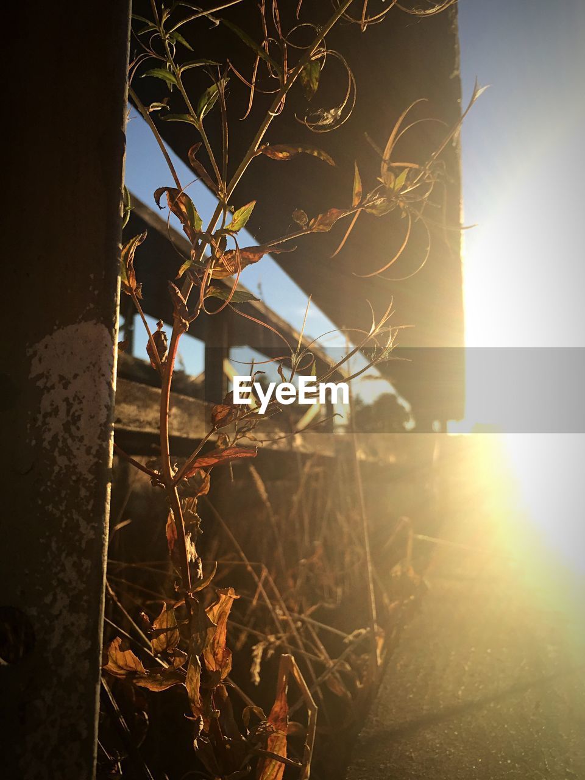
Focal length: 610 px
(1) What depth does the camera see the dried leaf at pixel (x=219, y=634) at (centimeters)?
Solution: 27.2 cm
